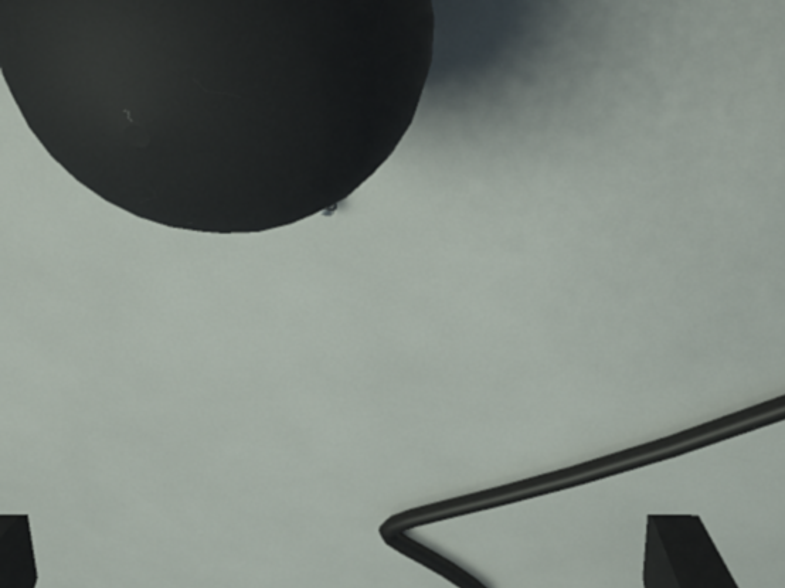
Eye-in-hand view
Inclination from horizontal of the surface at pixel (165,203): 23 degrees
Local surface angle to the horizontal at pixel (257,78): 35 degrees
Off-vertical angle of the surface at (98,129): 80 degrees
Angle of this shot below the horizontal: 46 degrees
